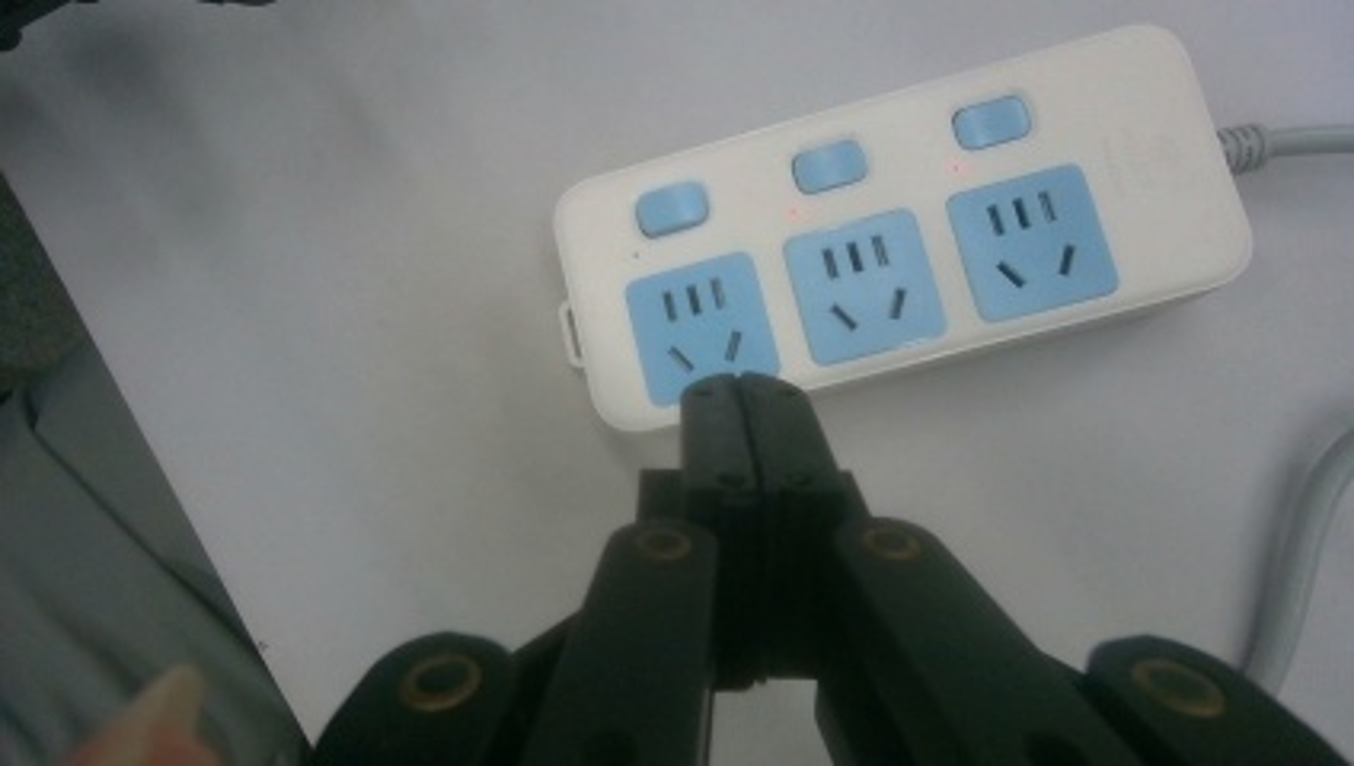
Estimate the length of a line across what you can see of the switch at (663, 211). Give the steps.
Real span ≈ 1.9 cm
Edge pixels: (636, 221), (706, 198)
Span in the image = √((706 - 636)² + (221 - 198)²) = 74 px
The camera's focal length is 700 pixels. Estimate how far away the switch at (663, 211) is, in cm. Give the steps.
Distance from the camera = focal length × real span / span in the image = 700 × 1.9 / 74 = 18.0 cm
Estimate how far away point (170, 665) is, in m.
0.26
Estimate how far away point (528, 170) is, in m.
0.22
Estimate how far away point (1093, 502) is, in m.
0.19
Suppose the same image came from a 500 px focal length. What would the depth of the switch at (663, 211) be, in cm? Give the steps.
Distance from the camera = focal length × real span / span in the image = 500 × 1.9 / 74 = 12.8 cm
